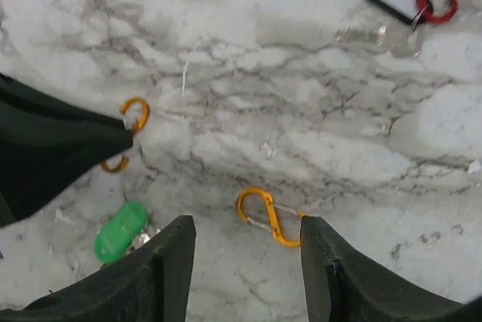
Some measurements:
To put the green-tagged key at (115, 238) dead centre, is aiming the camera a bit more to the left the correct fix?
A: no
B: yes
Answer: B: yes
If this photo were flipped top to bottom, would the orange clip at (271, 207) appear to the right or left of the green-tagged key at (115, 238)?
A: left
B: right
Answer: B: right
